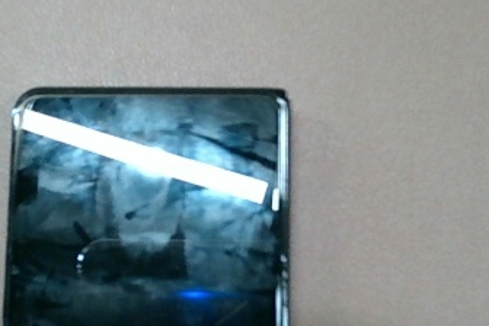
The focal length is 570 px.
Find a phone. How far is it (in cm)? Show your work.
Location: (146, 315)
Edge pixels: (4, 318), (286, 324)
Size in the image = sqrt((286 - 4)**2 + (324 - 318)**2) = 282 px
Actual size ~ 7.1 cm
Distance = focal length * actual size / size in the image = 570 * 7.1 / 282 = 14.4 cm
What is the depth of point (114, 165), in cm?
14.3
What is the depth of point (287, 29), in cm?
15.9
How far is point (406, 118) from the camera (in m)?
0.156
